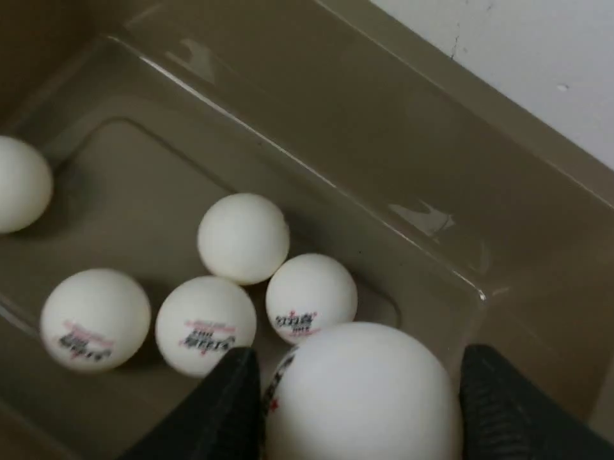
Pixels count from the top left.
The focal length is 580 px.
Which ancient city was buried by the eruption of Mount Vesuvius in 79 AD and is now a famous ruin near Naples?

Pompeii

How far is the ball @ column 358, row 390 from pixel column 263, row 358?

The ball @ column 358, row 390 and pixel column 263, row 358 sit about 6.3 in from each other.

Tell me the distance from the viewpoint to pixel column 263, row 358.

Pixel column 263, row 358 sits 10.0 in from the camera.

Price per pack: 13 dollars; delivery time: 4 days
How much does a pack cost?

A pack costs 13 dollars.

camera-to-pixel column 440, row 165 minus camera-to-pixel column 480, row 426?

From the viewpoint, pixel column 440, row 165 is farther than pixel column 480, row 426 by approximately 5.0 in.

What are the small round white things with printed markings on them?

They look like table tennis balls.

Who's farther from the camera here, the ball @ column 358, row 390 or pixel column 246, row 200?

Of the two, the ball @ column 358, row 390 and pixel column 246, row 200, the farther is pixel column 246, row 200.

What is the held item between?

Two dark gripper fingers.

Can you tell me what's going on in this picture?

A gripper with dark fingers holds a white ball above a brownish container with several more white balls lying in it.

